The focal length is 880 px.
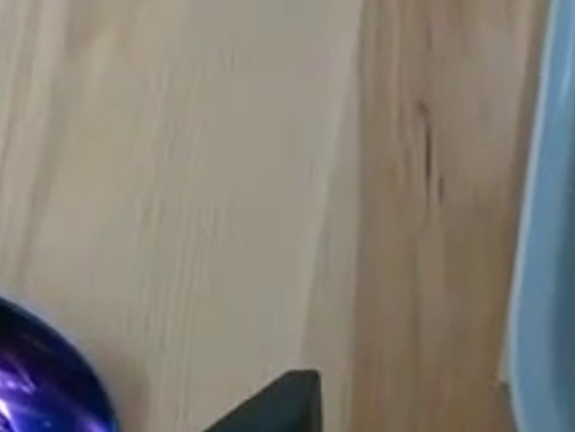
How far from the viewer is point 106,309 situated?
20.3 cm

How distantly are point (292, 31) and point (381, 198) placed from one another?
4.6 cm

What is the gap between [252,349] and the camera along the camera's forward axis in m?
0.196

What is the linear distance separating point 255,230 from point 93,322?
0.042 meters

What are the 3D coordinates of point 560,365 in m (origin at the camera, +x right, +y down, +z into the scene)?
(0.053, 0.029, 0.164)

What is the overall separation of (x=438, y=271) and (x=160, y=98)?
0.253 feet

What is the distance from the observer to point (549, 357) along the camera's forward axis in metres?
0.164

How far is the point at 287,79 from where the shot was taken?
20.9cm

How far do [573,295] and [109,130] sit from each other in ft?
0.371

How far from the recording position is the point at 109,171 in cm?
21.1

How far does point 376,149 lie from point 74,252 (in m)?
0.073

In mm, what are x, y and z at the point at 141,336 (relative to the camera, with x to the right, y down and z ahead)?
(-32, 27, 201)

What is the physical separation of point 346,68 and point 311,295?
0.054 m

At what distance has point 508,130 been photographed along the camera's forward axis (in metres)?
0.198

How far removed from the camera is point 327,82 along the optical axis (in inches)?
8.16

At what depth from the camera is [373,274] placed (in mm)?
196

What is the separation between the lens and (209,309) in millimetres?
200

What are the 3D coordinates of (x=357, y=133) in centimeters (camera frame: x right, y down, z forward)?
(1.7, -1.9, 20.3)
